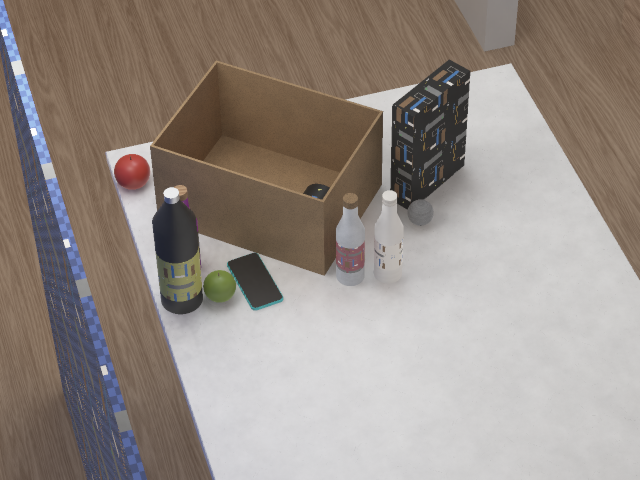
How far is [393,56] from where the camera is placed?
5.47 m

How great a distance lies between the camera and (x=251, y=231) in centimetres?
375.9

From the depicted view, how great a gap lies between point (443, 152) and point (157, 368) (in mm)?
1150

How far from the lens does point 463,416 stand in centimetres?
349.1

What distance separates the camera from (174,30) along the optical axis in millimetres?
5563

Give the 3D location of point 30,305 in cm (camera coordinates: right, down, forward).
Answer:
(-77.7, 17.6, 477.7)

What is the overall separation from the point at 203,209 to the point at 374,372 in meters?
0.53

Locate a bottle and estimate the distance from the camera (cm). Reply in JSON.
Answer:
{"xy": [350, 244], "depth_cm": 364.0}

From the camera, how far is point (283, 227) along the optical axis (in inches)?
145.80

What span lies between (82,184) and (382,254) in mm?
1644

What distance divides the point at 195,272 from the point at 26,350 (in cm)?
119.2

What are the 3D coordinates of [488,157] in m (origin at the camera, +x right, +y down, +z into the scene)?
(0.378, -0.185, 3.996)

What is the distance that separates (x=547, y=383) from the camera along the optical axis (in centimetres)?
354.6

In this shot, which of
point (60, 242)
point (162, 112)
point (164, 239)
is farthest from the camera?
point (162, 112)

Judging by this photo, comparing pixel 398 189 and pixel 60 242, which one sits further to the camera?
pixel 398 189

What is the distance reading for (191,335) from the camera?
143.44 inches

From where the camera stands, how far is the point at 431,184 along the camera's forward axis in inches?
153.39

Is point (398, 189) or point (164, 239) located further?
point (398, 189)
